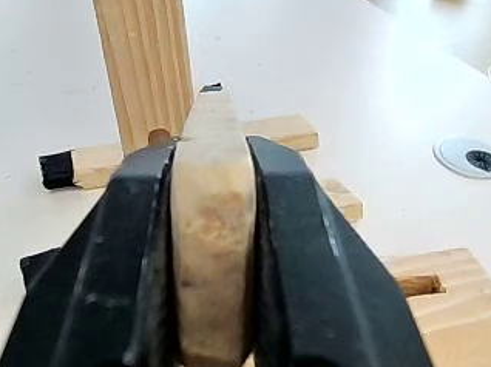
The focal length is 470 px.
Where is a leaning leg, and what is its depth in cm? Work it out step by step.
Location: (138, 20)
Edge pixels: (97, 26), (182, 10)
Span in the image = √((182 - 97)² + (26 - 10)²) = 86 px
Actual span ≈ 3.6 cm
Depth = focal length · actual span / span in the image = 470 · 3.6 / 86 = 19.7 cm
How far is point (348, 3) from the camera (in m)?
0.714
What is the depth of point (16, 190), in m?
0.390
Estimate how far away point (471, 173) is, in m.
0.409
